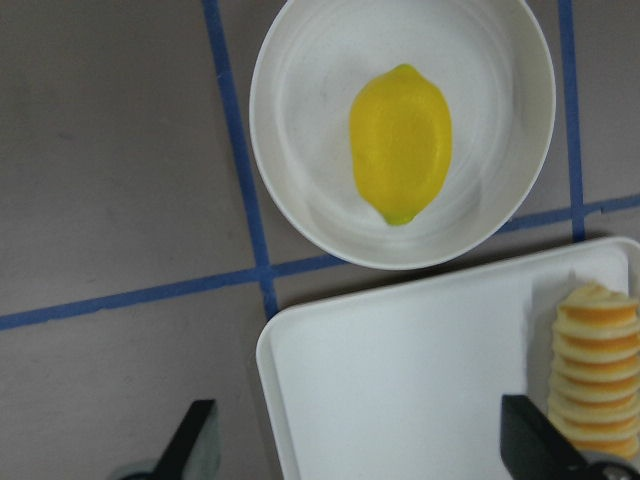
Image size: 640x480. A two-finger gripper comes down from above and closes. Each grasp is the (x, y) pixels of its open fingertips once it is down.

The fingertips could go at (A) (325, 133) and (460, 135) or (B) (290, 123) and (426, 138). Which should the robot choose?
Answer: A

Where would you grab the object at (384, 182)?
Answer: [[332, 155], [454, 145]]

